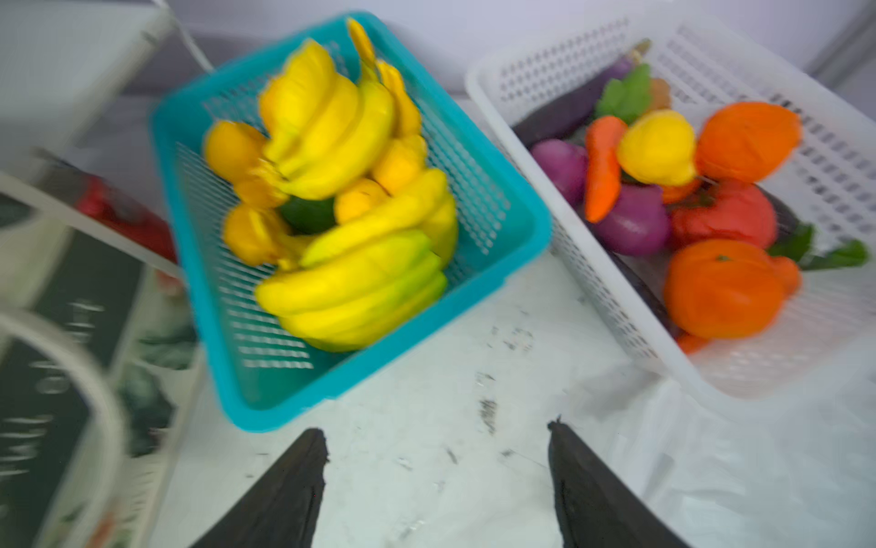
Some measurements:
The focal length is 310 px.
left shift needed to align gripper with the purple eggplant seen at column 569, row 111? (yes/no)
No
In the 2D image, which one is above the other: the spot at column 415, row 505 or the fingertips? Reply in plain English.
The fingertips appear above the spot at column 415, row 505 in the 2D image.
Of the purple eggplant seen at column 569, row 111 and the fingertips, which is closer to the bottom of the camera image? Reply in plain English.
The fingertips are closer to the bottom edge than the purple eggplant seen at column 569, row 111.
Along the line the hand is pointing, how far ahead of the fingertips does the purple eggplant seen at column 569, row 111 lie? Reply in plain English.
About 322 mm, forward only.
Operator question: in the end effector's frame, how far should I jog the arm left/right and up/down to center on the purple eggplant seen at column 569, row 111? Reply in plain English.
It's 160 mm right and 76 mm up in the gripper's frame.
